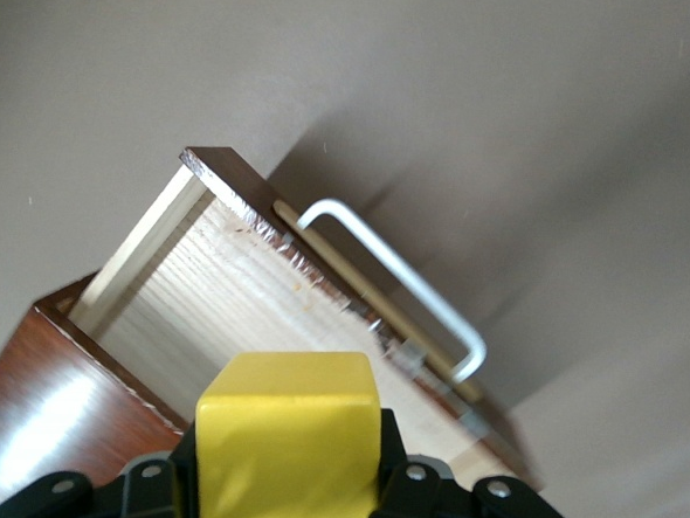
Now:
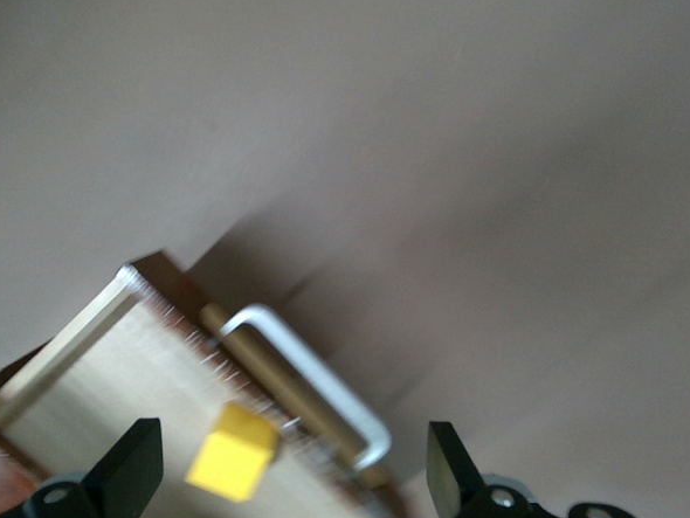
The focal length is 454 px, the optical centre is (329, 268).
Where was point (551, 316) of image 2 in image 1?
[687, 216]
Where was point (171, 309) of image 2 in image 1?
[241, 200]
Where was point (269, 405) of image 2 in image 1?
[346, 305]
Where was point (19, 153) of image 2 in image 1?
[89, 73]
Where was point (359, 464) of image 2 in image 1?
[455, 378]
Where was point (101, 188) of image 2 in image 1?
[169, 103]
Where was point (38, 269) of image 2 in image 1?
[116, 193]
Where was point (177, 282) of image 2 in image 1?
[246, 176]
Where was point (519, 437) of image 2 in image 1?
[640, 364]
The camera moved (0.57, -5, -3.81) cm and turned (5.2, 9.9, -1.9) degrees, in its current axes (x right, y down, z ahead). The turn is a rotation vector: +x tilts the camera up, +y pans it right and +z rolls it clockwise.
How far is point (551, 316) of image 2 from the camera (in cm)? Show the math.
Match in image 1: (687, 216)
Lens distortion: small
Corrected for the turn = (687, 216) rotated by (-5.2, -9.9, 1.9) degrees = (573, 270)
Shift in y = 270 - 316 = -46 px
Pixels from centre = 270 - 268 = 2 px
Depth = (focal length · move down - pixels from centre · move ahead) / shift = (454 · (-5) - 2 · (-3.81)) / (-46) = (-2270 - (-7.62)) / (-46) = -2262.38 / (-46) = 49.2 cm
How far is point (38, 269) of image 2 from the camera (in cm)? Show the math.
Match in image 1: (116, 193)
Lens distortion: small
Corrected for the turn = (116, 193) rotated by (-5.2, -9.9, 1.9) degrees = (16, 220)
Shift in y = 220 - 269 = -49 px
Pixels from centre = 220 - 268 = -48 px
Depth = (focal length · move down - pixels from centre · move ahead) / shift = (454 · (-5) - (-48) · (-3.81)) / (-49) = (-2270 - 182.88) / (-49) = -2452.88 / (-49) = 50.1 cm
